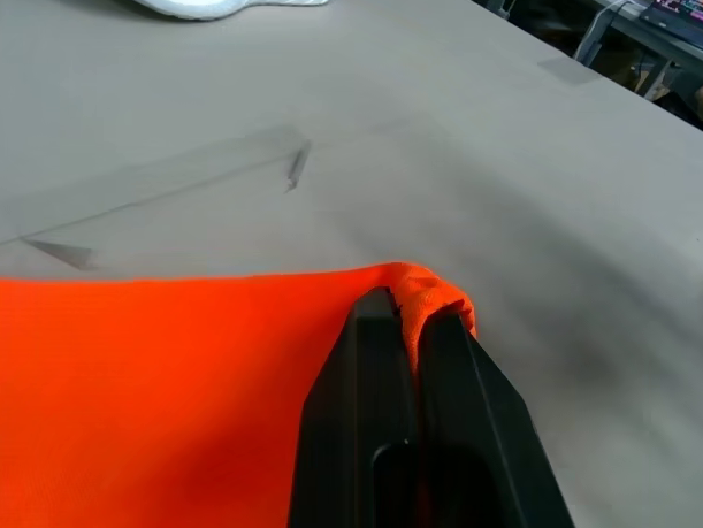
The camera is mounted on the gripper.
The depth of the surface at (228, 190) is 24.6 cm.
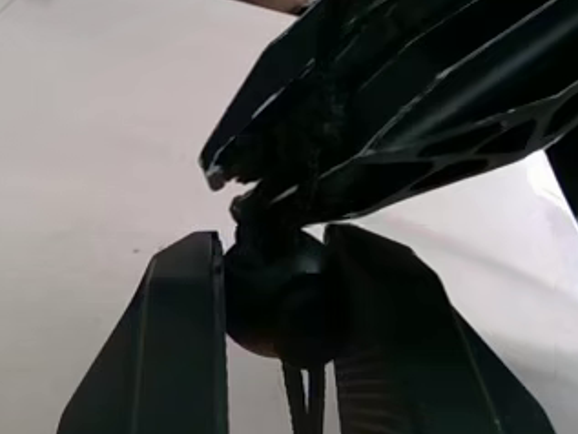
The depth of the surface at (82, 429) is 6.4 cm.
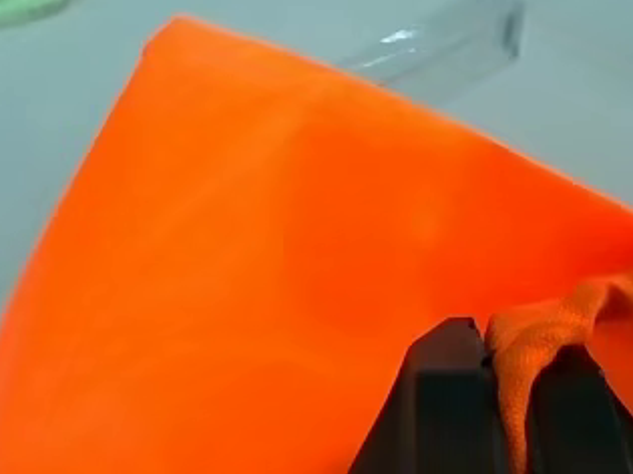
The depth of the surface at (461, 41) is 33.2 cm.
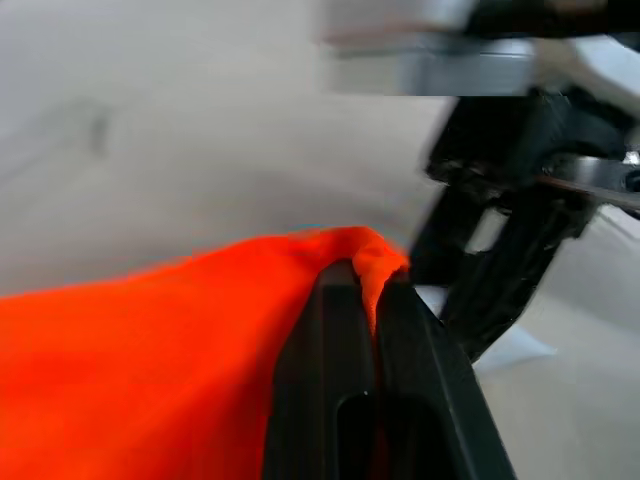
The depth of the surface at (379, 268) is 7.7 cm.
